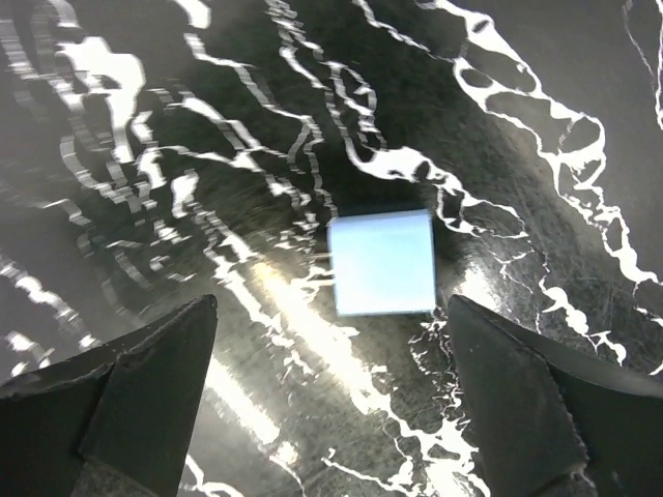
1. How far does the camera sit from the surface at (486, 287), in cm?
19.4
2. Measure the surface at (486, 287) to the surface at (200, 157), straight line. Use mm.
151
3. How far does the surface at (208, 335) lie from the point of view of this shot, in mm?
140
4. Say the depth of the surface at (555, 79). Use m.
0.165
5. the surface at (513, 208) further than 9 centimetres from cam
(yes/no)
Yes
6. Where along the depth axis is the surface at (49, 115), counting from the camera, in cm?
20.0
